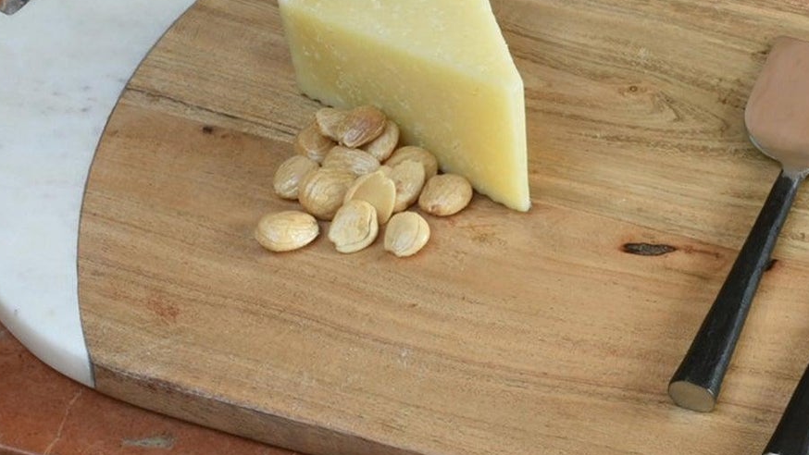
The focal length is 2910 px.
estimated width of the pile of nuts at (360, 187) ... 2.8 inches.
